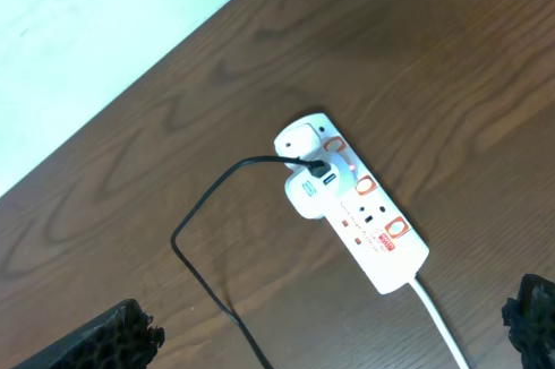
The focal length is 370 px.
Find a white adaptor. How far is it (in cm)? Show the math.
Position in the image: (341, 196)
Edges: (285, 128), (405, 283)
Apparent size = √((405 - 285)² + (283 - 128)²) = 196 px
Real size ≈ 20.6 cm
Distance = focal length · real size / apparent size = 370 · 20.6 / 196 = 38.9 cm
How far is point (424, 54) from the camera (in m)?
0.409
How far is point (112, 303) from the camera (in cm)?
46.7
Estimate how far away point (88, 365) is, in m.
0.075
